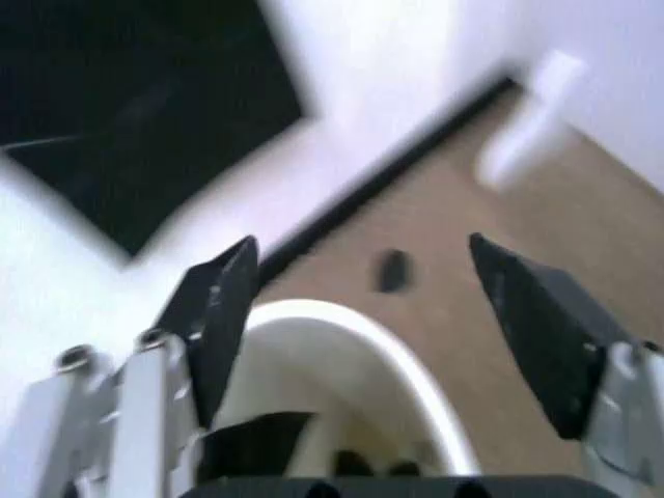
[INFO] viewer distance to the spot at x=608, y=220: 437 mm
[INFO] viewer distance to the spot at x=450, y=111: 591 mm
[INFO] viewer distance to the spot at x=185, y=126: 402 mm
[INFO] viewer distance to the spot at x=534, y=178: 503 mm
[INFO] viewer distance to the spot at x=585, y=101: 464 mm
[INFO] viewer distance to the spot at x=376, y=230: 584 mm
